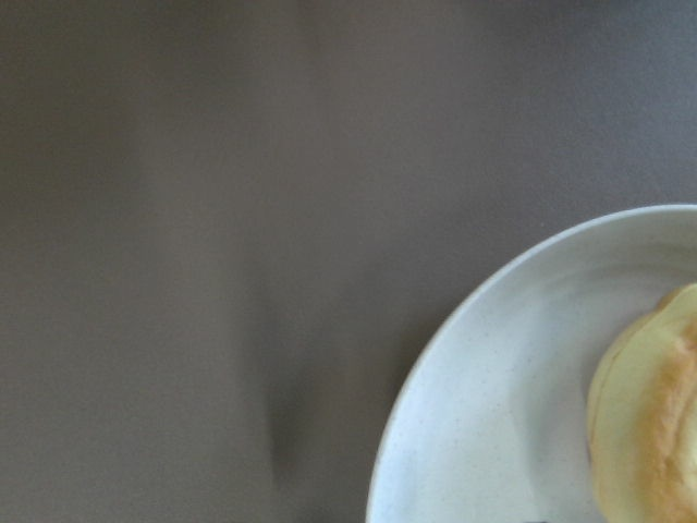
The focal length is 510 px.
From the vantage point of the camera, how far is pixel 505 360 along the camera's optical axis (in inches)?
6.72

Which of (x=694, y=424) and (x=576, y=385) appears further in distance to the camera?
(x=576, y=385)

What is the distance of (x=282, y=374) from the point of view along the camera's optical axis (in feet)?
0.551

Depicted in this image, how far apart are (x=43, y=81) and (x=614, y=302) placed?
8.00 inches

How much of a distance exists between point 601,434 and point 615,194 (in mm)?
84

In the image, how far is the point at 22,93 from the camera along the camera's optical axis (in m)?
0.160

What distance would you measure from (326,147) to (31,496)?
0.478ft

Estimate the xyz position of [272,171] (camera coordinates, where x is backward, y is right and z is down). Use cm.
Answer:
(-16.8, -2.5, -3.1)

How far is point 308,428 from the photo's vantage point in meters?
0.169

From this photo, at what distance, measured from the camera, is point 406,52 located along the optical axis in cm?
17.4

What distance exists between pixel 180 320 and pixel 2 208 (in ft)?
0.214

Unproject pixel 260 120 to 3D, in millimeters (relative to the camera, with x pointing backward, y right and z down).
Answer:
(-168, -29, -48)

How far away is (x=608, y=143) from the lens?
0.182 metres

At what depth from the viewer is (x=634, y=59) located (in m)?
0.184

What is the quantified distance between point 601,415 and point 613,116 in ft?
0.345

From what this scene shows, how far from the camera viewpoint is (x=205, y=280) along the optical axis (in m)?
0.165

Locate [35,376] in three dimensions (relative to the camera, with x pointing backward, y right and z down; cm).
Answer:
(-15.9, -9.9, 3.5)

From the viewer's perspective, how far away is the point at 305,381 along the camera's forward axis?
0.169 meters

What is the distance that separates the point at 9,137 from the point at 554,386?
19.6cm
